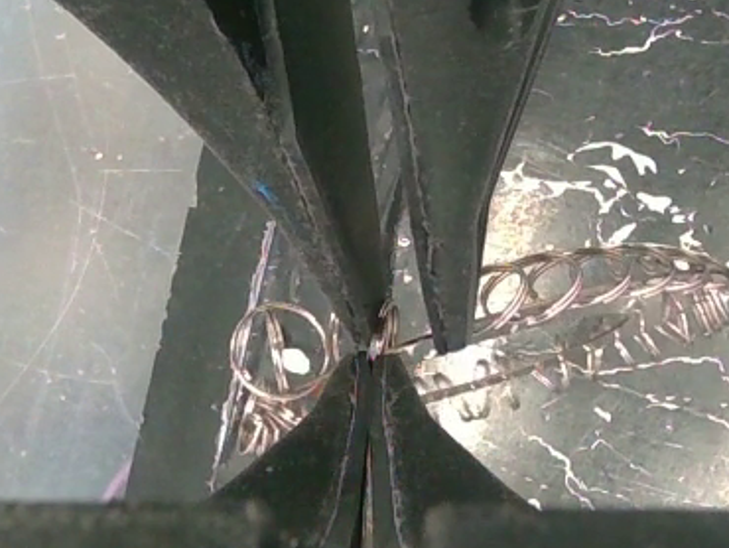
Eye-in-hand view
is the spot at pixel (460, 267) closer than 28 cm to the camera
Yep
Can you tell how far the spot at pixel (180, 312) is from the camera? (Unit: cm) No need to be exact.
Estimated at 44 cm.
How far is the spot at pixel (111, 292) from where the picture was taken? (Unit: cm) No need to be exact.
It's 46 cm away.
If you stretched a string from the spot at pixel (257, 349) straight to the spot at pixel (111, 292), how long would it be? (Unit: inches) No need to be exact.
roughly 4 in
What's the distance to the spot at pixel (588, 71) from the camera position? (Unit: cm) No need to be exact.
The depth is 36 cm.
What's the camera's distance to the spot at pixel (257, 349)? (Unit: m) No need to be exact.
It's 0.43 m away.
